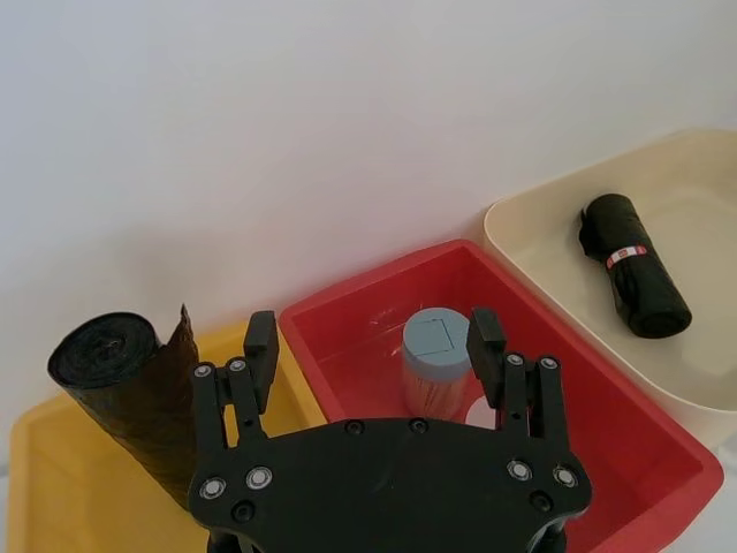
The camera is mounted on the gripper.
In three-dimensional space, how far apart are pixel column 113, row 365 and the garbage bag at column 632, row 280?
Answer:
~16.3 inches
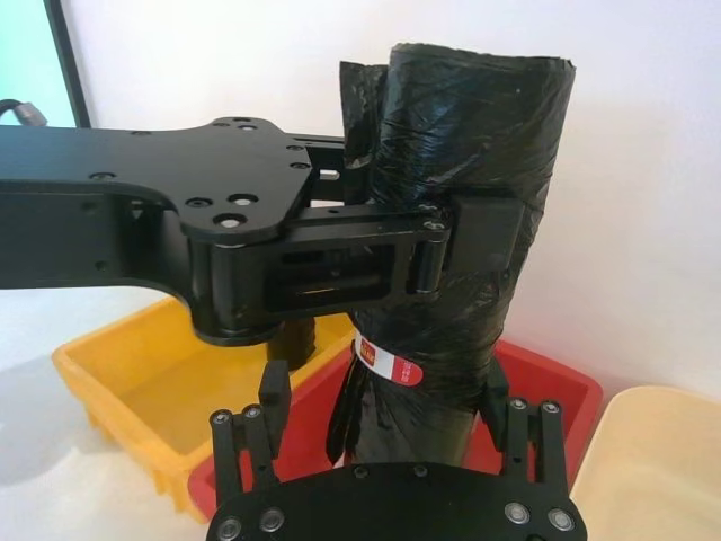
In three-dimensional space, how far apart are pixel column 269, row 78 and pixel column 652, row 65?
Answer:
~13.3 inches
